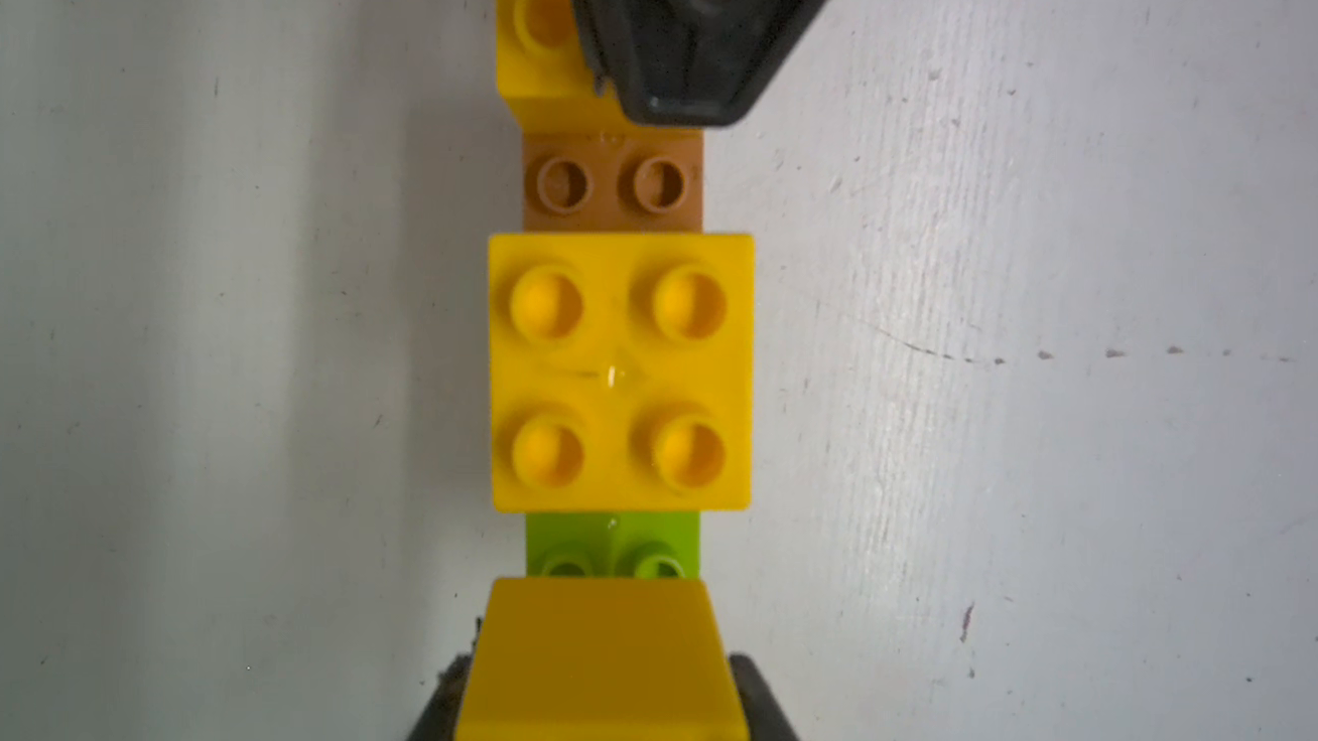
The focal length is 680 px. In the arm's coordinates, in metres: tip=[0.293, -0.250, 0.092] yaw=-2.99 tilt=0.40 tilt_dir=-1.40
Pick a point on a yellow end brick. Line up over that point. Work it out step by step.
Yellow end brick: pixel (597, 716)
Going straight down, the gripper lands at: (605, 691)
Gap right in the image ≈ 0.000 m
Gap up in the image ≈ 0.012 m (measured in the arm's xy plane; from this camera angle, the point appears below the landing spot)
Image right, in the arm's axes = (cos(yaw), sin(yaw)) = (cos(-2.99), sin(-2.99)) = (-0.989, -0.151)
Image up, in the arm's axes = (-sin(yaw), cos(yaw)) = (0.151, -0.989)
Move = gap right × image right + gap up × image up = 0.000 × (-0.989, -0.151) + 0.012 × (0.151, -0.989) = (0.002, -0.012) m
New position = tip + move = (0.293, -0.250) + (0.002, -0.012) = (0.295, -0.262) m
Distance to move = √(0.002² + (-0.012)²) = 0.012 m
Lined up before the move (within 0.02 m)? 0.012 < 0.02, so yes
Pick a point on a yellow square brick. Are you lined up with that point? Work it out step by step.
Yellow square brick: pixel (622, 373)
Going straight down, the gripper lands at: (605, 691)
Gap right in the image ≈ 0.003 m
Gap up in the image ≈ 0.043 m
Image right, in the arm's axes = (cos(yaw), sin(yaw)) = (cos(-2.99), sin(-2.99)) = (-0.989, -0.151)
Image up, in the arm's axes = (-sin(yaw), cos(yaw)) = (0.151, -0.989)
Move = gap right × image right + gap up × image up = 0.003 × (-0.989, -0.151) + 0.043 × (0.151, -0.989) = (0.004, -0.043) m
New position = tip + move = (0.293, -0.250) + (0.004, -0.043) = (0.297, -0.293) m
Distance to move = √(0.004² + (-0.043)²) = 0.043 m
Lined up (within 0.02 m)? 0.043 ≥ 0.02, so no
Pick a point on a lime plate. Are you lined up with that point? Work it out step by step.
Lime plate: pixel (611, 543)
Going straight down, the gripper lands at: (605, 691)
Gap right in the image ≈ 0.001 m
Gap up in the image ≈ 0.015 m
Image right, in the arm's axes = (cos(yaw), sin(yaw)) = (cos(-2.99), sin(-2.99)) = (-0.989, -0.151)
Image up, in the arm's axes = (-sin(yaw), cos(yaw)) = (0.151, -0.989)
Move = gap right × image right + gap up × image up = 0.001 × (-0.989, -0.151) + 0.015 × (0.151, -0.989) = (0.001, -0.015) m
New position = tip + move = (0.293, -0.250) + (0.001, -0.015) = (0.294, -0.265) m
Distance to move = √(0.001² + (-0.015)²) = 0.015 m
Lined up (within 0.02 m)? 0.015 < 0.02, so yes
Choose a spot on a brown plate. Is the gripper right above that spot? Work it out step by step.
Brown plate: pixel (611, 181)
Going straight down, the gripper lands at: (605, 691)
Gap right in the image ≈ 0.001 m
Gap up in the image ≈ 0.067 m
Image right, in the arm's axes = (cos(yaw), sin(yaw)) = (cos(-2.99), sin(-2.99)) = (-0.989, -0.151)
Image up, in the arm's axes = (-sin(yaw), cos(yaw)) = (0.151, -0.989)
Move = gap right × image right + gap up × image up = 0.001 × (-0.989, -0.151) + 0.067 × (0.151, -0.989) = (0.009, -0.066) m
New position = tip + move = (0.293, -0.250) + (0.009, -0.066) = (0.302, -0.316) m
Distance to move = √(0.009² + (-0.066)²) = 0.067 m
Lined up (within 0.02 m)? 0.067 ≥ 0.02, so no
